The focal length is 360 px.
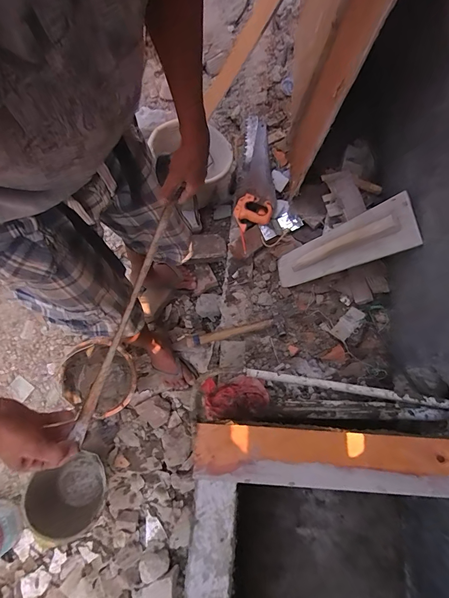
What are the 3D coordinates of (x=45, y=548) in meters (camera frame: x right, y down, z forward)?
(-0.572, 0.797, 1.147)

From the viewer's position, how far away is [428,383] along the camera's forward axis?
93.4 centimetres

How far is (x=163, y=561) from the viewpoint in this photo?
1146 mm

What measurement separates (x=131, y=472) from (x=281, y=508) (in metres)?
0.530

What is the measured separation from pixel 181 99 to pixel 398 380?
3.095ft

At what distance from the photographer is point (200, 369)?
49.90 inches

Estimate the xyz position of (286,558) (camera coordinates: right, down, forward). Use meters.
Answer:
(0.166, 0.693, 0.958)

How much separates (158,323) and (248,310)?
1.160ft

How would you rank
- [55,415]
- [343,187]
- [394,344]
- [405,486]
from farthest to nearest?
1. [343,187]
2. [394,344]
3. [405,486]
4. [55,415]

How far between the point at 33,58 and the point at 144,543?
4.413 feet

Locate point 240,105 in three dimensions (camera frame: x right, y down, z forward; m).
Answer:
(0.071, -0.835, 1.551)

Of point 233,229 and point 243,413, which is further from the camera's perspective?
point 233,229

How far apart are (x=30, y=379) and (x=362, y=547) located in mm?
1183

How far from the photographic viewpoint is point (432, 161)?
0.946m

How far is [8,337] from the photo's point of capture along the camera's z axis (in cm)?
133.8

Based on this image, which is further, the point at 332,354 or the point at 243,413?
the point at 332,354

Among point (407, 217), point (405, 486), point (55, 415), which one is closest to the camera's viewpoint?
point (55, 415)

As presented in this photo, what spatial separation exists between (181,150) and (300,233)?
2.693 ft

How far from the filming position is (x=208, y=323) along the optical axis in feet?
4.530

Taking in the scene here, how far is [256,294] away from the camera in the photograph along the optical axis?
1.284 m

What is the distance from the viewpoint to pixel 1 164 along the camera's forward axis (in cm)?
28.3

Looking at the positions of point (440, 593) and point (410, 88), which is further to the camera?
point (410, 88)

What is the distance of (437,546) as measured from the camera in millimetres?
809
